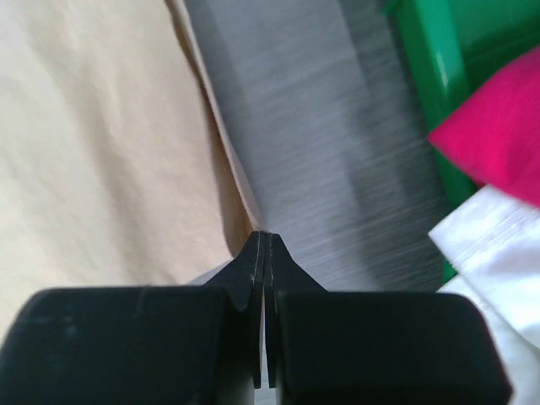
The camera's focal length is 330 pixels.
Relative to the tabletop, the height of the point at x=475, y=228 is 3 in.
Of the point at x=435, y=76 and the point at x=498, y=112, the point at x=498, y=112 is higher.
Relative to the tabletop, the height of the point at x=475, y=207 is 3 in.
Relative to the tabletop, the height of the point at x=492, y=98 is 3 in.
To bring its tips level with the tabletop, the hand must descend 3 in.
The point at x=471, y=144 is 3 in above the tabletop.
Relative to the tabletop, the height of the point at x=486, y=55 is 0 in.
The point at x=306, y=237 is 0 in above the tabletop.
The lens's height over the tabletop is 8 in.
